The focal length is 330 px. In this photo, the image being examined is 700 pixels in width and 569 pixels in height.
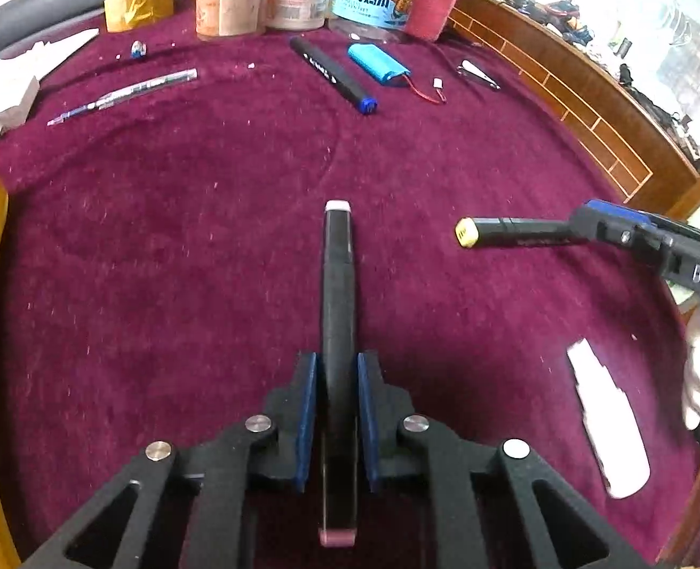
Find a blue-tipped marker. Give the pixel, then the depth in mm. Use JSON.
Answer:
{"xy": [334, 76], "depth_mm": 232}

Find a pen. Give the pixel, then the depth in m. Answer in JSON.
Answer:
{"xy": [132, 91], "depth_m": 0.188}

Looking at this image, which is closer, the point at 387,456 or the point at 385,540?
the point at 387,456

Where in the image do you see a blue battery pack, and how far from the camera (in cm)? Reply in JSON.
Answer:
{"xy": [379, 65], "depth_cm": 25.5}

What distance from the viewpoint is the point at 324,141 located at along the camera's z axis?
199 millimetres

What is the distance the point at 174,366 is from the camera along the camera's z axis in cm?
11.5

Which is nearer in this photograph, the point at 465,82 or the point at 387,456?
the point at 387,456

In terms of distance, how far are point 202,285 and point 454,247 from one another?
0.13 metres

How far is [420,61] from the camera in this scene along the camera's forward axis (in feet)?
1.02

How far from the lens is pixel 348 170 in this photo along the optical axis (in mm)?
189

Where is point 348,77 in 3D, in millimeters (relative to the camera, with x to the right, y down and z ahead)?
(0, -169, 232)

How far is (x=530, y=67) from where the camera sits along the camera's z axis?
0.73m

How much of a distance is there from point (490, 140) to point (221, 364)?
0.28 meters

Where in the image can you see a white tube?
[609, 417]

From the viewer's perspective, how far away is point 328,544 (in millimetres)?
92

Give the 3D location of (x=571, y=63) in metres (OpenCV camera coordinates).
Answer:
(0.629, -0.607, 0.603)

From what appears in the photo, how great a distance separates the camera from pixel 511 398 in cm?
14.2

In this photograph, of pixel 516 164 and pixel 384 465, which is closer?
pixel 384 465

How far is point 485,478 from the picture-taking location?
63 millimetres

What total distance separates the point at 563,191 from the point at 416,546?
0.982 feet

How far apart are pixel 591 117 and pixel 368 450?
39.21 inches
